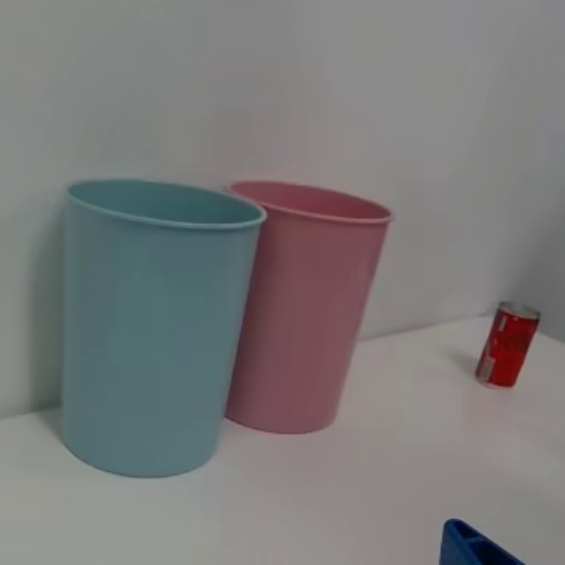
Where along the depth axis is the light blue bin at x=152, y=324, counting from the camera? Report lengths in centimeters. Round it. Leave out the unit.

47

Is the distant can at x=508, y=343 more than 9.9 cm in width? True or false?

False

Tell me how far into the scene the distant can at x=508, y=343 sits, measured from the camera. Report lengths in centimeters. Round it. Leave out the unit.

79

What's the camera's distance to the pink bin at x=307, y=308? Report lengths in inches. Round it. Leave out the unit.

23

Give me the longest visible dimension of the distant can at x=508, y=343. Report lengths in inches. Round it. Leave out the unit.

4

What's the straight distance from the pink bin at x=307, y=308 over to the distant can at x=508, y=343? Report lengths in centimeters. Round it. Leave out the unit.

36

